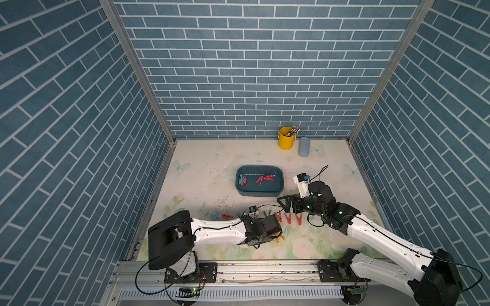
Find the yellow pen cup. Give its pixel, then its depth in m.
(285, 143), 1.166 m
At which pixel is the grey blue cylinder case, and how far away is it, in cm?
(304, 142), 119.1 cm
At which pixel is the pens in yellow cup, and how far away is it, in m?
(294, 130), 1.047 m
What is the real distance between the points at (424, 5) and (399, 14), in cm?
7.5
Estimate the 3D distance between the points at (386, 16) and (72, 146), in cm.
122.3
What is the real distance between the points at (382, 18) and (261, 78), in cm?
54.0
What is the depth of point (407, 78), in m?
0.81
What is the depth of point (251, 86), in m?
0.98
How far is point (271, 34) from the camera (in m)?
0.80
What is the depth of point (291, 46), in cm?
83.0
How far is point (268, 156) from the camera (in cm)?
113.2
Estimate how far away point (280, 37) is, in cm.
80.6
